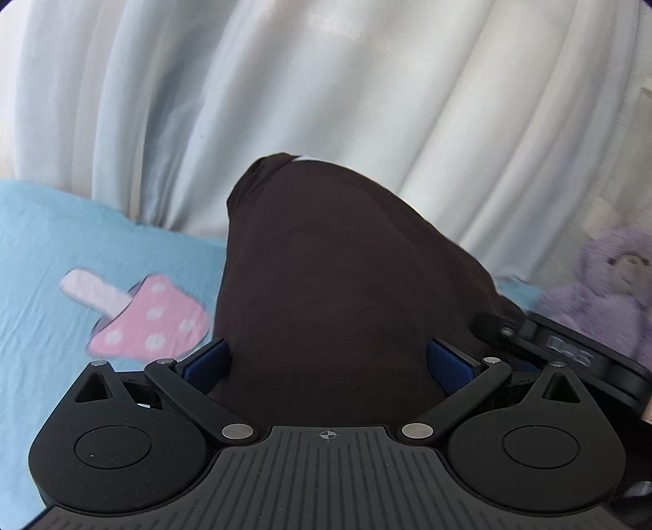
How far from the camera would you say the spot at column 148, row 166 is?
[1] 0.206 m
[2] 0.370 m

[2] 0.370 m

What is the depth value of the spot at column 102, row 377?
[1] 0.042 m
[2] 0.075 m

[2] 0.075 m

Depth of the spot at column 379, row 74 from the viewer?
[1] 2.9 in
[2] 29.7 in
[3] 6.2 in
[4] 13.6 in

[4] 13.6 in

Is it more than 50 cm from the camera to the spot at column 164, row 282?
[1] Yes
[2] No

[2] No

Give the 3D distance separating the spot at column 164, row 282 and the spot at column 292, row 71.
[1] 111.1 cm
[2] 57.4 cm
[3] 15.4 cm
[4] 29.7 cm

[4] 29.7 cm

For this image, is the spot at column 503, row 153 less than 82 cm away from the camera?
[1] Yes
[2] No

[1] Yes

